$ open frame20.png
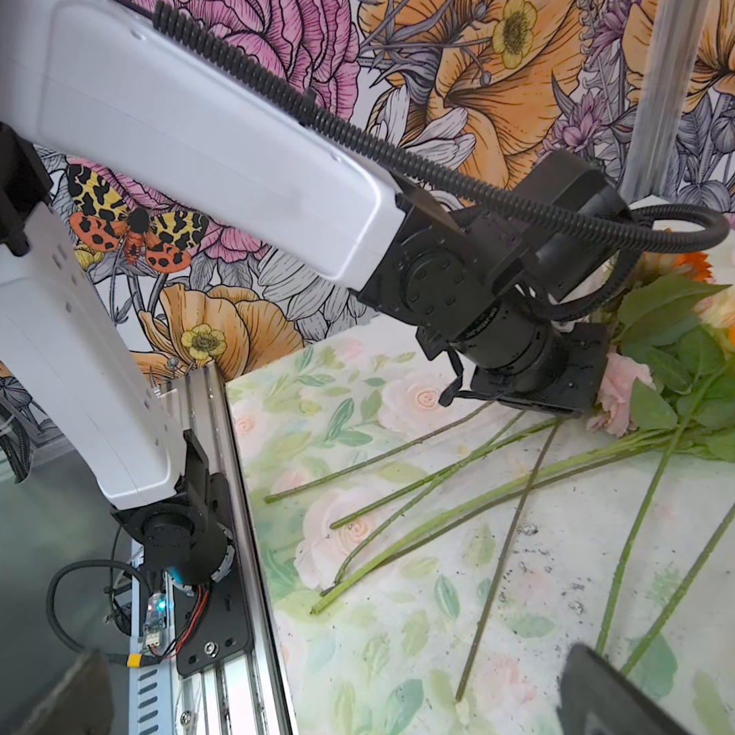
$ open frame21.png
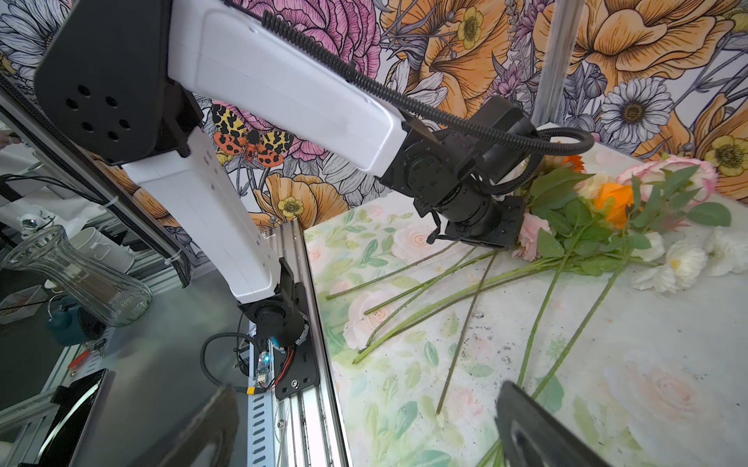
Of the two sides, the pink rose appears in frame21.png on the right.
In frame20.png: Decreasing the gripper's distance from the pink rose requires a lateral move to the right.
